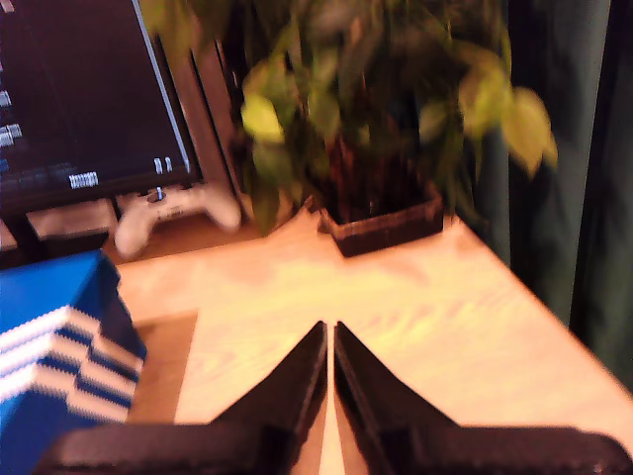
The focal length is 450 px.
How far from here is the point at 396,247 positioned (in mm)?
495

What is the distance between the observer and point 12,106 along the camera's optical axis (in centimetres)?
41.1

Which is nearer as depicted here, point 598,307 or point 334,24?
point 334,24

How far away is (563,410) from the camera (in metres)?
0.30

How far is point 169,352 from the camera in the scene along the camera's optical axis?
0.42 metres

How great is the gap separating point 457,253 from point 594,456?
16.93 inches

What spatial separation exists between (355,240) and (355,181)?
0.08m

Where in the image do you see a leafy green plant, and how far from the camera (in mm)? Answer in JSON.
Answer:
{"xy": [376, 109], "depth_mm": 438}

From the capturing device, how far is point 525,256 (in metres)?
0.73

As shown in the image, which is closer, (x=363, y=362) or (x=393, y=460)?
(x=393, y=460)

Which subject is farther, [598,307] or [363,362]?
[598,307]

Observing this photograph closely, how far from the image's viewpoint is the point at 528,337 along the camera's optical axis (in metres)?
0.36

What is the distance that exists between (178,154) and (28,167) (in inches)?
5.73

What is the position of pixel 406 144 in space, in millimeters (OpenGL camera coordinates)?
(88, 96, -467)

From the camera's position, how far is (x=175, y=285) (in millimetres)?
506

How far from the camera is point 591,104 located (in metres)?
0.55

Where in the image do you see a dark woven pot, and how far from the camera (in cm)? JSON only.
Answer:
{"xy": [387, 223], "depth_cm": 47.3}

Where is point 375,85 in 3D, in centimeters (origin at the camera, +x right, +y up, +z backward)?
(4.8, 14.0, -41.3)

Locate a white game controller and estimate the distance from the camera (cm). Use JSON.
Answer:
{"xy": [176, 203], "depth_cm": 58.2}

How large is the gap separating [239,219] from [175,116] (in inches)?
7.48
